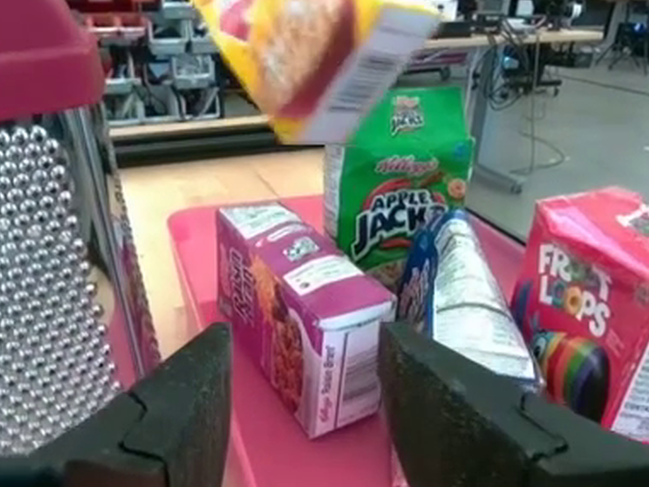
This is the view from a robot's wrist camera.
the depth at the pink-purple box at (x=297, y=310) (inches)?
The depth is 9.7 inches.
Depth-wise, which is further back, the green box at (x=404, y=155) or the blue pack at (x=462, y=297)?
Looks like the green box.
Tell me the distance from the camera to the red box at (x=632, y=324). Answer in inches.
Roughly 7.6 inches.
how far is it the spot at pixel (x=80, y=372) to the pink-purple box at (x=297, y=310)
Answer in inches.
Best guess: 4.2 inches.
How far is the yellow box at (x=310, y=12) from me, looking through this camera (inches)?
Depth: 8.9 inches.
